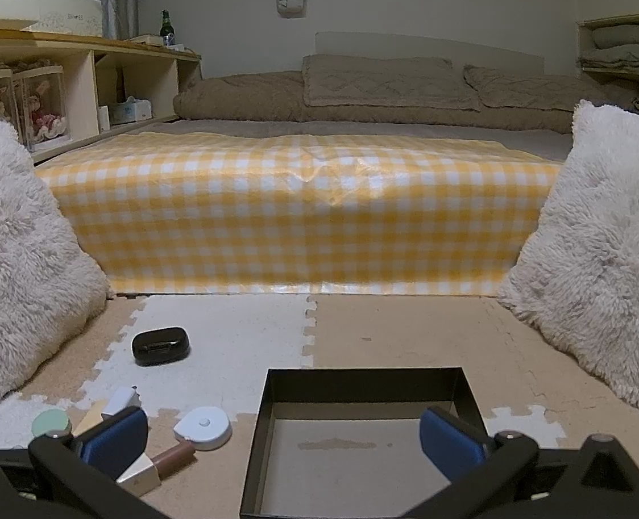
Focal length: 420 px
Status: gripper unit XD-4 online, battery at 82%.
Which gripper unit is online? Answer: XD-4
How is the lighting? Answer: The scene is lit well enough to see clearly, with some glare on the shiny checked cloth.
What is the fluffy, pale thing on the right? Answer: A shaggy cushion
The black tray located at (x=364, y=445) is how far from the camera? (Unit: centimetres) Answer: 39.3 centimeters
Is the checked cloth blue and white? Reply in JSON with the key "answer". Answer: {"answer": "no"}
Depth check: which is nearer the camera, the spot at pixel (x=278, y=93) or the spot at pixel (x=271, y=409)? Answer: the spot at pixel (x=271, y=409)
